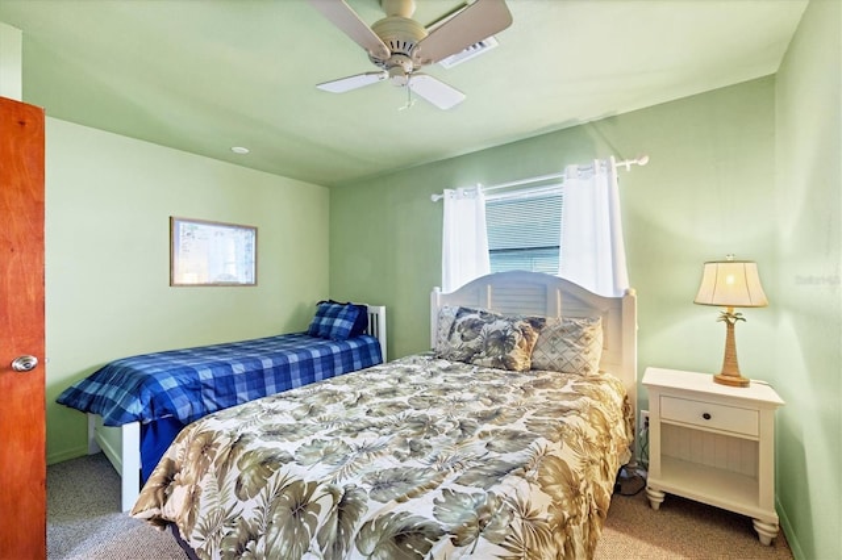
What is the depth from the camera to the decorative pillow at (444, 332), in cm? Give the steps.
Edge pixels: (450, 305), (436, 353)
Physical span across the view ≈ 40.1 cm
Span in the image = √((450 - 436)² + (353 - 305)²) = 50 px
Focal length ≈ 370 px
Depth = focal length · physical span / span in the image = 370 · 40.1 / 50 = 296.7 cm
